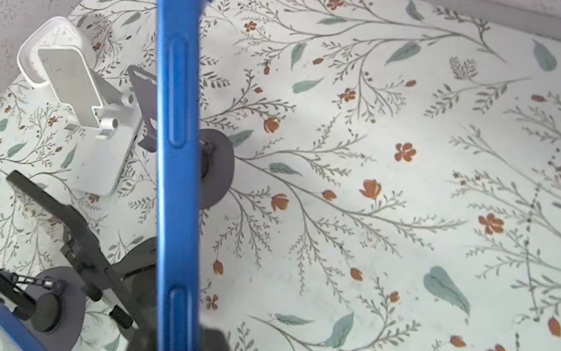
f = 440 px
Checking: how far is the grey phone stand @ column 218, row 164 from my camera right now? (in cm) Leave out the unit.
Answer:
43.5
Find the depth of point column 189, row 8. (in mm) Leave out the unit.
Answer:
63
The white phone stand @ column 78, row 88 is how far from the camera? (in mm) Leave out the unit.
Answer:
413
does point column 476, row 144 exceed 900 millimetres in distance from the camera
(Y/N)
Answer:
N
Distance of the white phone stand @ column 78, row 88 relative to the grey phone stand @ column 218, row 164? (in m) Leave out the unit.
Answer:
0.161
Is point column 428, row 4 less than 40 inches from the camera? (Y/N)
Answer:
Y
